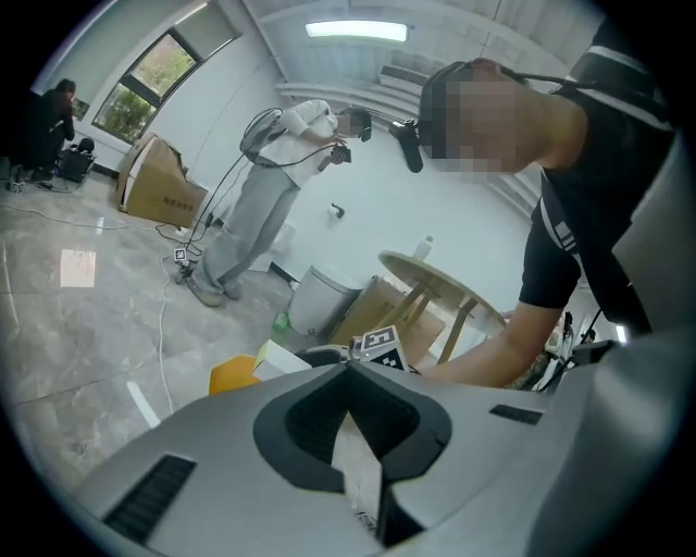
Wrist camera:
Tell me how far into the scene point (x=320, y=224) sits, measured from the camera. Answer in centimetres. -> Point (x=320, y=224) sits about 188.2 centimetres away.
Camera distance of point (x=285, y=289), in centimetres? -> Around 163.3 centimetres.
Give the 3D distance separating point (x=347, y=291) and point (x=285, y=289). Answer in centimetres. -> Looks like 83.7 centimetres.
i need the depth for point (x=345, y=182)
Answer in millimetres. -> The camera is 1812 millimetres from point (x=345, y=182).
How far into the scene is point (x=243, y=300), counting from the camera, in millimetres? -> It's 1001 millimetres away.
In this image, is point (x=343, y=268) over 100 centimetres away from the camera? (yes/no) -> yes
